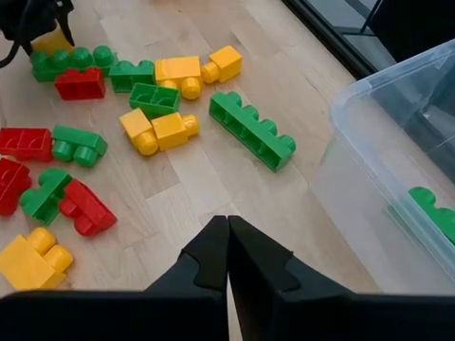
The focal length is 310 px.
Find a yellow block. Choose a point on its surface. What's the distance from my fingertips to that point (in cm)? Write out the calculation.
Where the fingertips would meet: pixel (229, 224), depth ≈ 10.9 cm
Yellow block: pixel (32, 261), depth ≈ 32.0 cm
Ahead = object depth − fingertip depth = 32.0 − 10.9 = 21.1 cm
Right of the fingertips ≈ -18.6 cm
Down from the fingertips ≈ 7.6 cm
Distance = √(ahead² + right² + down²) = √(21.1² + (-18.6)² + 7.6²) = 29.1 cm
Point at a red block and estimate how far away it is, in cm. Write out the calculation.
Location: (82, 207)
Opposite edges: (64, 190), (102, 230)
Size in the image = √((102 − 64)² + (230 − 190)²) = 55 px
Real size ≈ 6.6 cm
Distance from the camera = focal length × real size ÷ size in the image = 310 × 6.6 ÷ 55 = 37.2 cm
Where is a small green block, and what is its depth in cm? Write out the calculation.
Location: (154, 98)
Opposite edges: (130, 98), (177, 106)
Size in the image = √((177 − 130)² + (106 − 98)²) = 48 px
Real size ≈ 6.5 cm
Distance from the camera = focal length × real size ÷ size in the image = 310 × 6.5 ÷ 48 = 42.0 cm
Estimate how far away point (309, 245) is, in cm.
34.6
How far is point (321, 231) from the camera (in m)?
0.352
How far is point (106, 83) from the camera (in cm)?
46.3
